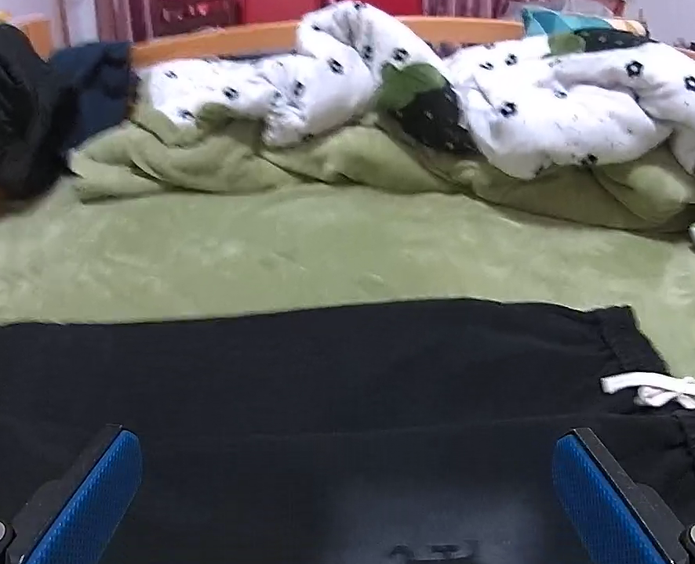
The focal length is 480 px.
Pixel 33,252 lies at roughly 69cm from the camera.
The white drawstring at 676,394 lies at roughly 35cm from the camera.
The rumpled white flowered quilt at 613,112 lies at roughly 57cm from the camera.
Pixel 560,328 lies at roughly 46cm from the camera.
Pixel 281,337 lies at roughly 48cm from the camera.
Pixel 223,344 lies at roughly 48cm from the camera.
